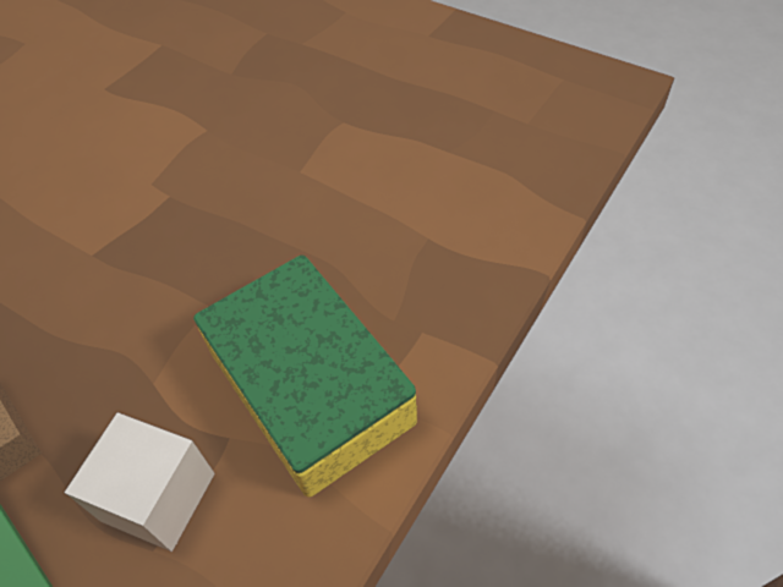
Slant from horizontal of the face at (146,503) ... 1°
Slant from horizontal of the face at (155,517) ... 89°
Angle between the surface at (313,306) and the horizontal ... 0°
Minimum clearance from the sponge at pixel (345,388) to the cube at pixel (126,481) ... 0.029 metres
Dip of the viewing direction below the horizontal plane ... 55°
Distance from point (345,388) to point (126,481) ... 0.100 metres
